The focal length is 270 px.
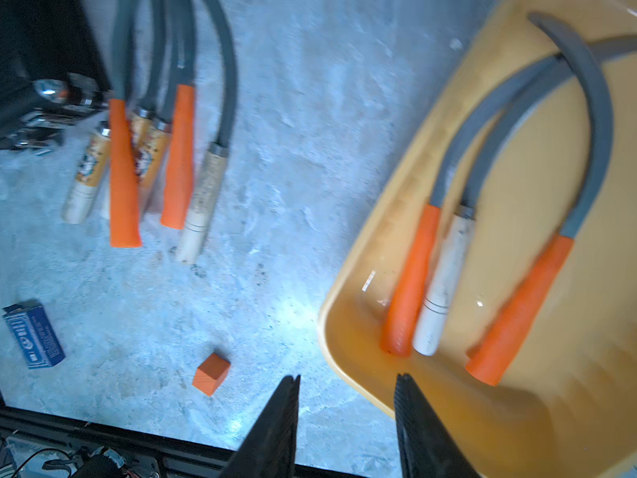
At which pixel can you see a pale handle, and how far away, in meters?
(444, 285), 0.230 meters

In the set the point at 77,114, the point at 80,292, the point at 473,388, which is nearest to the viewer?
the point at 473,388

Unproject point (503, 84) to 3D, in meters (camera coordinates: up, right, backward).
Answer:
(0.114, 0.146, -0.198)

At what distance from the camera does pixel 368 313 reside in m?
0.280

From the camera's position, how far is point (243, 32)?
0.861ft

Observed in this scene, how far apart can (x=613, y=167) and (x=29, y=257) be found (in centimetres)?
71.3

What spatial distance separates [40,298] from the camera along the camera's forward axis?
46.0 cm

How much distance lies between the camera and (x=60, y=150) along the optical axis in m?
0.371

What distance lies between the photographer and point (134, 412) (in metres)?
0.459

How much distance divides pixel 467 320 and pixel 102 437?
61.8 centimetres

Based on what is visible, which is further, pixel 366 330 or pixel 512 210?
pixel 366 330

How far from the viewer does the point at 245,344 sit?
13.96 inches

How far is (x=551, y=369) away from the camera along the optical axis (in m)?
0.240

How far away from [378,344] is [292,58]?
272 millimetres

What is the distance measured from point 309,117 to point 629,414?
34.8 cm

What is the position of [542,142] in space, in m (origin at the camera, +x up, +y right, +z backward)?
(0.073, 0.182, -0.201)

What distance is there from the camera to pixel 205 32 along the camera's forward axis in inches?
10.80

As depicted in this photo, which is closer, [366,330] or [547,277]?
[547,277]
